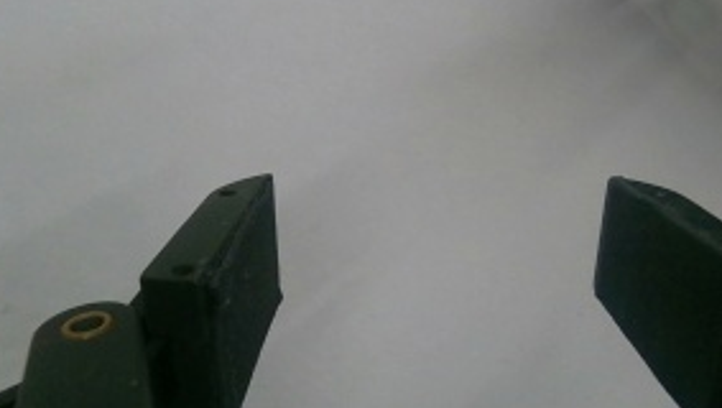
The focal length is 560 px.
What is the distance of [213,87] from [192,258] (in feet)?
0.419

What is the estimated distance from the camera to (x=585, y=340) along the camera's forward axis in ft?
0.640

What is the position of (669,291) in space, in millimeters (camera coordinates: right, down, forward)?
(48, 14, 84)

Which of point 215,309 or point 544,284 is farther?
point 544,284

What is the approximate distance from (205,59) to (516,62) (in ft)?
0.472

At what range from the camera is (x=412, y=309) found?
0.579ft

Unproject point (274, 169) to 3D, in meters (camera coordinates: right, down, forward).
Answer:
(-0.028, -0.011, 0.184)

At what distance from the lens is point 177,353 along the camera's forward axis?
0.073 m

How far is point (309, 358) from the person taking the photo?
0.158 meters

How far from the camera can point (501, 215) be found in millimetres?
210

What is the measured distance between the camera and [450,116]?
0.743ft

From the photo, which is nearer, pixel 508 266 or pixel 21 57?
pixel 21 57

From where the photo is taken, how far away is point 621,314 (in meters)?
0.097

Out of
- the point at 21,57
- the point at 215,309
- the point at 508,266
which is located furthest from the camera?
the point at 508,266

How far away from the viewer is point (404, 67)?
0.758 ft

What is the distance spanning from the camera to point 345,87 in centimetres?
21.3

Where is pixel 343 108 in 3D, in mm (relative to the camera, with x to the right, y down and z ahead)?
(-6, -36, 208)

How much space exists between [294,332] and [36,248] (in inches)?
2.81

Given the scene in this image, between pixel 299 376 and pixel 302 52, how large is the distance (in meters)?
0.122

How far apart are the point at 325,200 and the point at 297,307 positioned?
0.128 feet

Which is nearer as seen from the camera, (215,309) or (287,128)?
(215,309)

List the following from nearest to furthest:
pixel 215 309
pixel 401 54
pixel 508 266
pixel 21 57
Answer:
pixel 215 309, pixel 21 57, pixel 508 266, pixel 401 54

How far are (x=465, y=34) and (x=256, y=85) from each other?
11.0 centimetres
